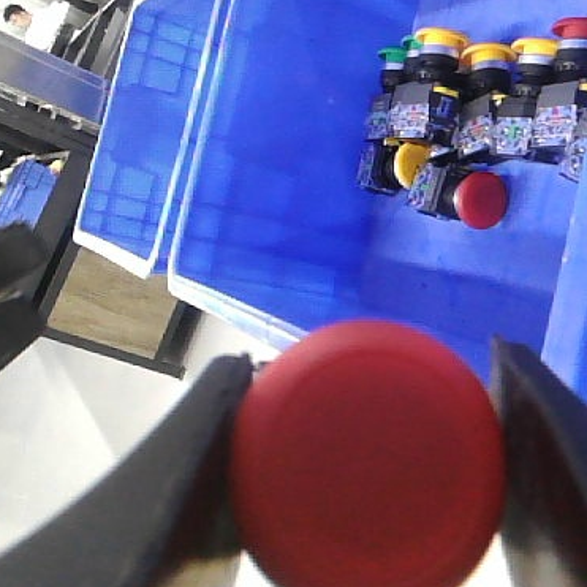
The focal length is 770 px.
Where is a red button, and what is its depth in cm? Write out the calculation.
Location: (481, 196)
Opposite edges: (480, 173), (480, 228)
Apparent size = 228 − 173 = 55 px
Physical size ≈ 3.6 cm
Distance from the camera = focal length × physical size / apparent size = 770 × 3.6 / 55 = 50.4 cm
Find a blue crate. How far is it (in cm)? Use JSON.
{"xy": [127, 222], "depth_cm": 104.3}
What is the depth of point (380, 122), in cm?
63.8
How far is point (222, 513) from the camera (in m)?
0.09
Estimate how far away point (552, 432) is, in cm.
8.7
